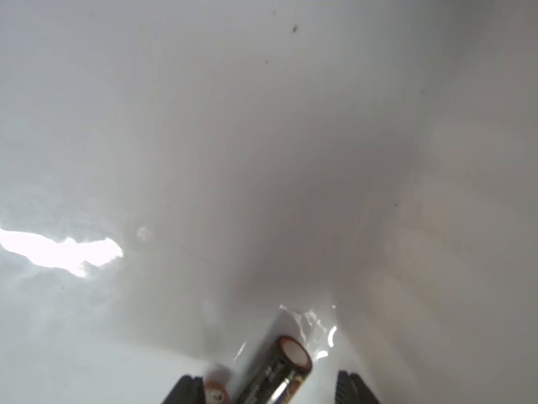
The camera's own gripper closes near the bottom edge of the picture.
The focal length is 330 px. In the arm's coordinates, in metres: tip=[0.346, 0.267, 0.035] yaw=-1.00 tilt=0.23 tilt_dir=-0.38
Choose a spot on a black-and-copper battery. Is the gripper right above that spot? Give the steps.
Black-and-copper battery: at (276, 378)
Where the gripper would land: (267, 364)
Error right in the image ≈ 0.003 m
Error up in the image ≈ -0.004 m
Image right, in the arm's axes = (cos(yaw), sin(yaw)) = (cos(-1.00), sin(-1.00)) = (0.540, -0.841)
Image up, in the arm's axes = (-sin(yaw), cos(yaw)) = (0.841, 0.540)
Move = error right × image right + error up × image up = 0.003 × (0.540, -0.841) + (-0.004) × (0.841, 0.540) = (-0.002, -0.005) m
New position = tip + move = (0.346, 0.267) + (-0.002, -0.005) = (0.344, 0.262) m
Length of the move = √((-0.002)² + (-0.005)²) = 0.005 m
Lined up (within 0.02 m)? 0.005 < 0.02, so yes
